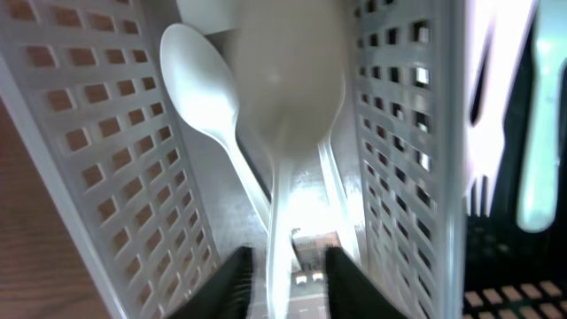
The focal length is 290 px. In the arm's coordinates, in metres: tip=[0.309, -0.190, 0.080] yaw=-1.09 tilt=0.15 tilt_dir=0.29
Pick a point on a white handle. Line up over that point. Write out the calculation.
White handle: at (538, 186)
Spot straight below the gripper: (280, 170)
Error right in the picture ≈ 0.156 m
Error up in the picture ≈ -0.004 m
Picture right, in the arm's axes = (cos(yaw), sin(yaw)) = (cos(-1.09), sin(-1.09)) = (0.462, -0.887)
Picture up, in the arm's axes = (-sin(yaw), cos(yaw)) = (0.887, 0.462)
Move = error right × picture right + error up × picture up = 0.156 × (0.462, -0.887) + (-0.004) × (0.887, 0.462) = (0.069, -0.140) m
Target = tip + move = (0.309, -0.190) + (0.069, -0.140) = (0.378, -0.330) m
Distance to move = √(0.069² + (-0.140)²) = 0.156 m
Lined up already (within 0.02 m)? 0.156 ≥ 0.02, so no
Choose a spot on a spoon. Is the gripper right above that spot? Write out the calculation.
Spoon: at (198, 75)
Spot straight below the gripper: (280, 170)
Error right in the picture ≈ -0.046 m
Error up in the picture ≈ 0.057 m
Picture right, in the arm's axes = (cos(yaw), sin(yaw)) = (cos(-1.09), sin(-1.09)) = (0.462, -0.887)
Picture up, in the arm's axes = (-sin(yaw), cos(yaw)) = (0.887, 0.462)
Move = error right × picture right + error up × picture up = -0.046 × (0.462, -0.887) + 0.057 × (0.887, 0.462) = (0.029, 0.067) m
Target = tip + move = (0.309, -0.190) + (0.029, 0.067) = (0.338, -0.123) m
Distance to move = √(0.029² + 0.067²) = 0.073 m
Lined up (within 0.02 m)? 0.073 ≥ 0.02, so no
